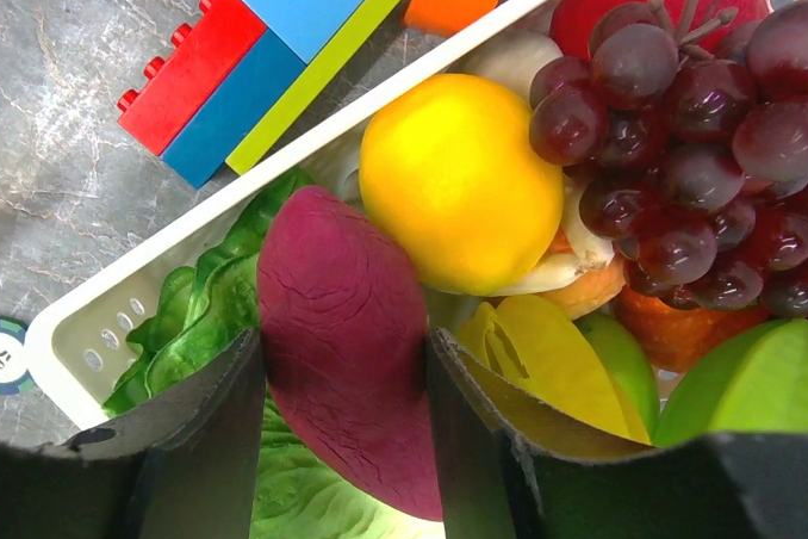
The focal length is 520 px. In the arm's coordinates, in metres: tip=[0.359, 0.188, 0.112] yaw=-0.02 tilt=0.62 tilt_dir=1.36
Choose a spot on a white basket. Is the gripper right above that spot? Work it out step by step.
White basket: at (79, 354)
Going straight down, the gripper lands at: (347, 336)
Error right in the picture ≈ -0.086 m
Error up in the picture ≈ -0.014 m
Picture right, in the arm's axes = (cos(yaw), sin(yaw)) = (cos(-0.02), sin(-0.02)) = (1.000, -0.020)
Picture up, in the arm's axes = (-sin(yaw), cos(yaw)) = (0.020, 1.000)
Move = error right × picture right + error up × picture up = -0.086 × (1.000, -0.020) + (-0.014) × (0.020, 1.000) = (-0.086, -0.012) m
Target = tip + move = (0.359, 0.188) + (-0.086, -0.012) = (0.273, 0.176) m
Distance to move = √((-0.086)² + (-0.012)²) = 0.087 m
Lined up (within 0.02 m)? 0.087 ≥ 0.02, so no
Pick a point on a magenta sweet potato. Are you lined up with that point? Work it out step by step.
Magenta sweet potato: at (339, 293)
Going straight down, the gripper lands at: (347, 336)
Error right in the picture ≈ -0.004 m
Error up in the picture ≈ 0.020 m
Picture right, in the arm's axes = (cos(yaw), sin(yaw)) = (cos(-0.02), sin(-0.02)) = (1.000, -0.020)
Picture up, in the arm's axes = (-sin(yaw), cos(yaw)) = (0.020, 1.000)
Move = error right × picture right + error up × picture up = -0.004 × (1.000, -0.020) + 0.020 × (0.020, 1.000) = (-0.004, 0.020) m
Target = tip + move = (0.359, 0.188) + (-0.004, 0.020) = (0.355, 0.208) m
Distance to move = √((-0.004)² + 0.020²) = 0.02040 m
Lined up (within 0.02 m)? 0.02040 ≥ 0.02, so no
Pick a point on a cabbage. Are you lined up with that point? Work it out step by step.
Cabbage: at (318, 524)
Going straight down, the gripper lands at: (347, 336)
Error right in the picture ≈ -0.010 m
Error up in the picture ≈ -0.063 m
Picture right, in the arm's axes = (cos(yaw), sin(yaw)) = (cos(-0.02), sin(-0.02)) = (1.000, -0.020)
Picture up, in the arm's axes = (-sin(yaw), cos(yaw)) = (0.020, 1.000)
Move = error right × picture right + error up × picture up = -0.010 × (1.000, -0.020) + (-0.063) × (0.020, 1.000) = (-0.011, -0.063) m
Target = tip + move = (0.359, 0.188) + (-0.011, -0.063) = (0.348, 0.125) m
Distance to move = √((-0.011)² + (-0.063)²) = 0.064 m
Lined up (within 0.02 m)? 0.064 ≥ 0.02, so no
